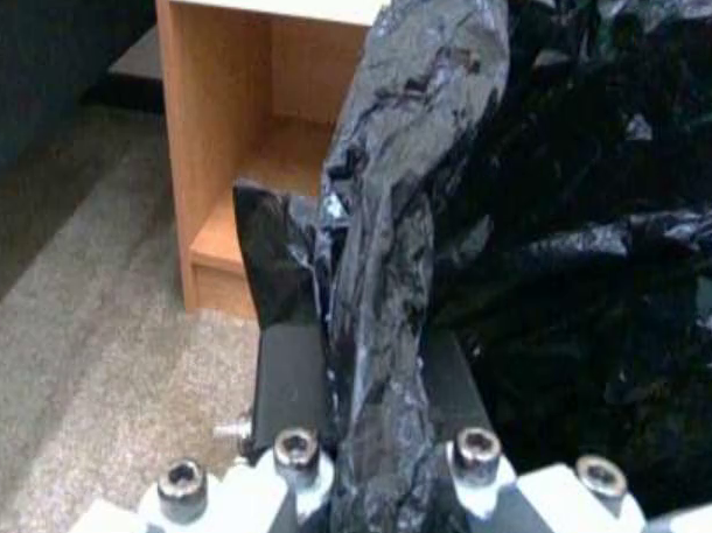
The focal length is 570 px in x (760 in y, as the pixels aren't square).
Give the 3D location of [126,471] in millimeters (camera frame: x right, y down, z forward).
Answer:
(-220, 147, 517)

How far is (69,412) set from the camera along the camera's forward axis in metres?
0.553

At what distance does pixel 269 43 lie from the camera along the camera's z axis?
0.799 metres

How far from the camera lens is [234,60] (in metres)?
0.675

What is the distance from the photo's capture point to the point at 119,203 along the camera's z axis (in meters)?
0.801

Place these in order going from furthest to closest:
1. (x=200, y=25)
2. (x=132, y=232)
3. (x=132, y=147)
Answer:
(x=132, y=147) > (x=132, y=232) > (x=200, y=25)

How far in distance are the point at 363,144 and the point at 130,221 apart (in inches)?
28.70

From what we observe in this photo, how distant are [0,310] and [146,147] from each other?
337 millimetres

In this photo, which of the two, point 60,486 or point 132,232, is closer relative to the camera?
point 60,486

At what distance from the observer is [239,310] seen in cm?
66.2

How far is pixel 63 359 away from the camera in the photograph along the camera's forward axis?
59.6 centimetres

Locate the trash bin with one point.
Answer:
(626, 188)

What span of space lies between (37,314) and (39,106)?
0.209 meters

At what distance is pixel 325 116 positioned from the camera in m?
0.855

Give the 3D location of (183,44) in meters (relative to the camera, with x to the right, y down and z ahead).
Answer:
(-0.165, -0.158, 0.537)

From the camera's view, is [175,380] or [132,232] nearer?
[175,380]

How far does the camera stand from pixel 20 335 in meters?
0.615

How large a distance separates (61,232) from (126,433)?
309 mm
